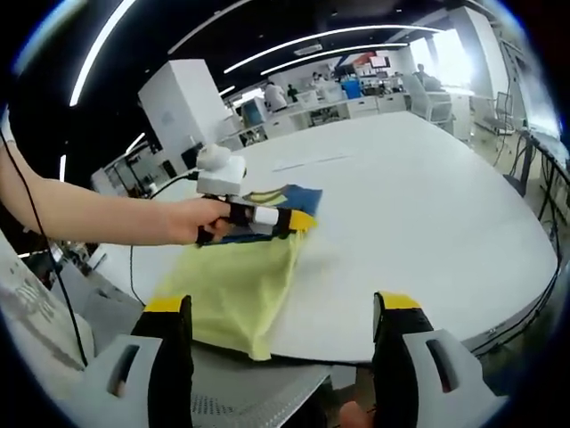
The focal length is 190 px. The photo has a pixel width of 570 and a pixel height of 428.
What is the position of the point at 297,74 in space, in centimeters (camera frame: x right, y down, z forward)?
(60.4, -506.8, 542.6)

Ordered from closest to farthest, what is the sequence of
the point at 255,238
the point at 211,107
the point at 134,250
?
1. the point at 255,238
2. the point at 134,250
3. the point at 211,107

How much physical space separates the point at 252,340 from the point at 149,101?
3984 millimetres

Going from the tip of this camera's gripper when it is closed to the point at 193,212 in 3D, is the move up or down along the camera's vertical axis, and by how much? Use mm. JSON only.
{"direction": "up", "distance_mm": 58}

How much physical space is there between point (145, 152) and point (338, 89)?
5982 mm

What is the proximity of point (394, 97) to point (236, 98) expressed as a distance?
545.7 centimetres

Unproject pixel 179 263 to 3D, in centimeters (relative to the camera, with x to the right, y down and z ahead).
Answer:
(-25.4, 12.1, 41.3)

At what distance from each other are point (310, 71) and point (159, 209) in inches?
287.26

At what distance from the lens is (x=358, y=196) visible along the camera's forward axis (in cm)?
38.8

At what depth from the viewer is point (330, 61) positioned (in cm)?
484.7

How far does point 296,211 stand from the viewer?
0.961 ft

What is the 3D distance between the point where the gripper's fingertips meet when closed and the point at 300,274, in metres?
0.164

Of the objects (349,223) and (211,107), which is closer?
(349,223)

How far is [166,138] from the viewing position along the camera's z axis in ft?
9.281

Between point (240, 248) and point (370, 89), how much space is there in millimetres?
2556

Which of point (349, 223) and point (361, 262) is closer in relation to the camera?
point (361, 262)

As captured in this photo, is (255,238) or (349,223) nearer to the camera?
(349,223)

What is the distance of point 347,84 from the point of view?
1.934 meters

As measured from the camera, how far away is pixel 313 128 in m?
1.047

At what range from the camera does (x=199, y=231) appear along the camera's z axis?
0.828 feet

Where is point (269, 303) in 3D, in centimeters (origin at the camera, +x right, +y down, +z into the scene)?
(-1.6, 12.3, 24.2)

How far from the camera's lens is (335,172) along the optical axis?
514mm

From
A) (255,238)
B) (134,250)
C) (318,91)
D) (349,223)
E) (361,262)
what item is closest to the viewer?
(361,262)

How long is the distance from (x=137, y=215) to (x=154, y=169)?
6546 mm

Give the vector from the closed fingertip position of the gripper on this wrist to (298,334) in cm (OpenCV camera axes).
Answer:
(1.1, 9.7, 7.7)

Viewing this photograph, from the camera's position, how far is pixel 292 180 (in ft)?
1.866

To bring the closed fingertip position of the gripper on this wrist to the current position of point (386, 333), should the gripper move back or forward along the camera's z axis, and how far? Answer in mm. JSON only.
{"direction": "back", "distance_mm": 62}
